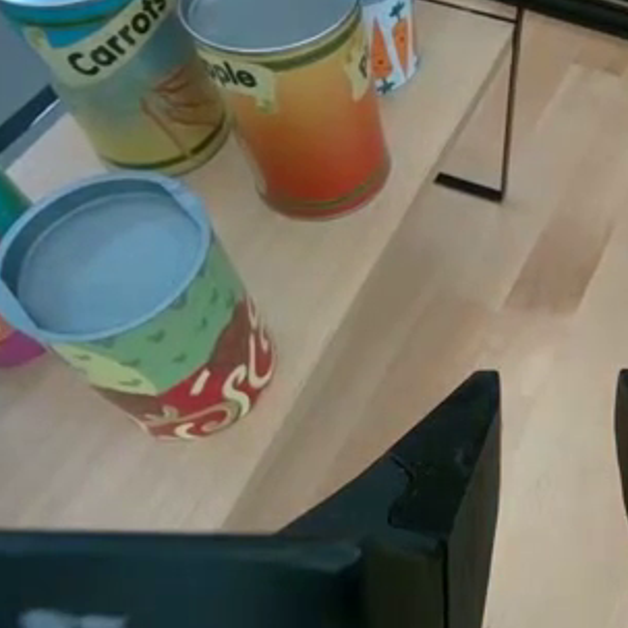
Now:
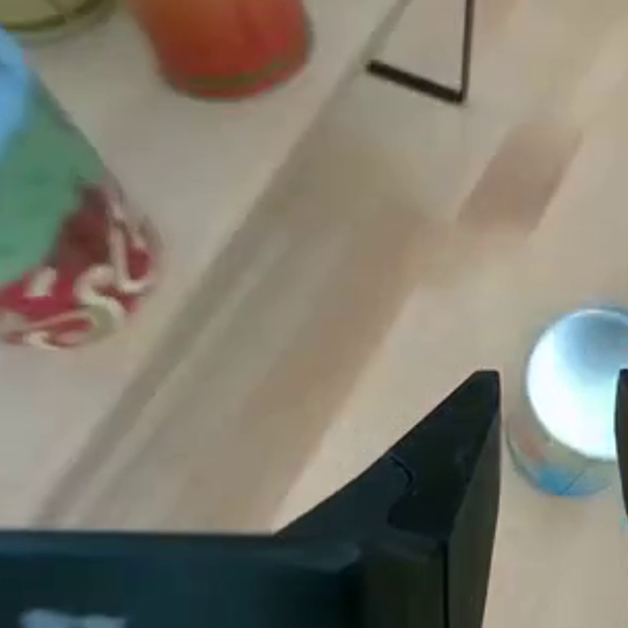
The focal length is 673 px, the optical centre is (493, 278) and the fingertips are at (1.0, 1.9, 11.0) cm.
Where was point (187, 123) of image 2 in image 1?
[290, 239]
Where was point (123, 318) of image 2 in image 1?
[248, 408]
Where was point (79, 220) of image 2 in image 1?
[230, 330]
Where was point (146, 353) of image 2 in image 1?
[269, 437]
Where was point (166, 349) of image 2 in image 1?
[284, 434]
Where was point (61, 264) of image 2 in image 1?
[214, 366]
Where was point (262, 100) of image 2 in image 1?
[350, 217]
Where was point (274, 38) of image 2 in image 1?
[363, 167]
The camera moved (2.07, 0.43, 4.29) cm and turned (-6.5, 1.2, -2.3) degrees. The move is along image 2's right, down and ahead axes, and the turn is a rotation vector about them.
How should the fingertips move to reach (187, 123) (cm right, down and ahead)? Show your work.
Same point in image 1: (290, 239)
Lens distortion: small
With the camera's turn undone = (290, 239) rotated by (6.5, -1.2, 2.3) degrees = (275, 152)
Disparity in x = 275 - 187 = 88 px
Pixels from centre = 275 - 493 = -218 px
Depth = (focal length * move right - pixels from centre * move ahead) / disparity = (673 * 2.07 - (-218) * 4.29) / 88 = (1393.11 - (-935.22)) / 88 = 2328.33 / 88 = 26.5 cm
Right of the camera = (x - centre x) * depth / focal length = (187 - 493) * 26.5 / 673 = -12.0 cm
Down from the camera = (y - centre y) * depth / focal length = (123 - 278) * 26.5 / 673 = -6.1 cm
From the fingertips = (right, down, depth) - fingertips = (-12.0, -6.1, 26.5) - (1.0, 1.9, 11.0) = (-13.0, -8.0, 15.5) cm
Would closing now pinch that exact spot? no
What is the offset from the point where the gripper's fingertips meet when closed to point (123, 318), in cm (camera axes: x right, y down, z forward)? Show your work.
Same point in image 1: (248, 408)
Lens distortion: small
With the camera's turn undone = (248, 408) rotated by (6.5, -1.2, 2.3) degrees = (232, 321)
Disparity in x = 232 - 123 = 109 px
Pixels from centre = 232 - 493 = -261 px
Depth = (focal length * move right - pixels from centre * move ahead) / disparity = (673 * 2.07 - (-261) * 4.29) / 109 = (1393.11 - (-1119.69)) / 109 = 2512.8 / 109 = 23.1 cm
Right of the camera: about -12.9 cm
Down from the camera: about 1.4 cm
From the fingertips = (right, down, depth) - fingertips = (-12.9, 1.4, 23.1) - (1.0, 1.9, 11.0) = (-13.9, -0.5, 12.1) cm
Would closing now pinch that exact spot? no
